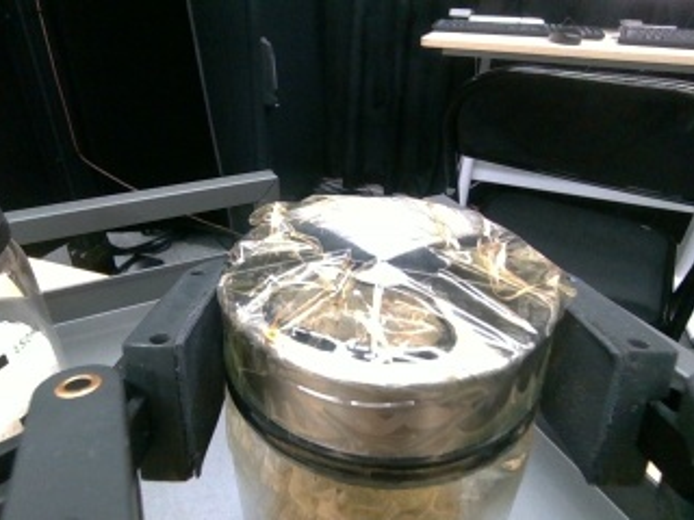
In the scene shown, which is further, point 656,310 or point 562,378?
point 656,310

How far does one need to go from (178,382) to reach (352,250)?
0.121 feet

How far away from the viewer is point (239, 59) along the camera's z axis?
117.1 centimetres

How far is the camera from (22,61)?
3.325 ft

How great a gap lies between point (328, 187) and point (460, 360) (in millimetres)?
2223

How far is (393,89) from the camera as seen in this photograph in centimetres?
199.9

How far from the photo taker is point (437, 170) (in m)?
2.116

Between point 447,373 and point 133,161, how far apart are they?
1.345 meters

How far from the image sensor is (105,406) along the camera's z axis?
6.0cm

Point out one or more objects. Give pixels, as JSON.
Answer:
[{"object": "glass jar", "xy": [384, 477]}]

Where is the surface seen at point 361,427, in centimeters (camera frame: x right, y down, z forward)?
(0.2, 2.3, 6.4)

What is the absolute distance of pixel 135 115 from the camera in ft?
3.804

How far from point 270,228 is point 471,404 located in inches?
1.98

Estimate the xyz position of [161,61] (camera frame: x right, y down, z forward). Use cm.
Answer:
(-42.4, -45.3, 106.1)

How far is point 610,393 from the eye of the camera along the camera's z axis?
71 mm

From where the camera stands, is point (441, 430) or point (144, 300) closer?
point (441, 430)

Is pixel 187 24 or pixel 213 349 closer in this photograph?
pixel 213 349

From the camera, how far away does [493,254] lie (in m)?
0.087
